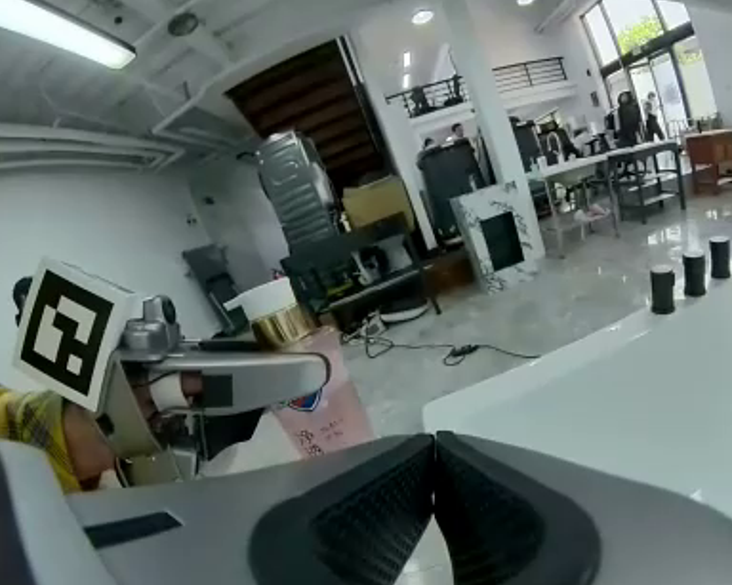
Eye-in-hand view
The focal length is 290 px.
The z-distance from the camera to the spot at pixel (492, 374) is 1.26 metres.
The z-distance from the camera to the bottle near (305, 404) is 0.19 metres.
The z-distance from the camera to the spot at pixel (527, 170) is 2.37 metres.
The z-distance from the camera to the bathtub near (588, 403) is 0.34 metres.
The z-distance from the camera to the spot at pixel (477, 46) is 1.93 metres.
The z-distance from the camera to the spot at pixel (187, 159) is 3.70 metres.
The image puts the spot at pixel (286, 391) at a depth of 0.18 metres.
The image puts the spot at pixel (513, 199) at a depth of 1.89 metres.
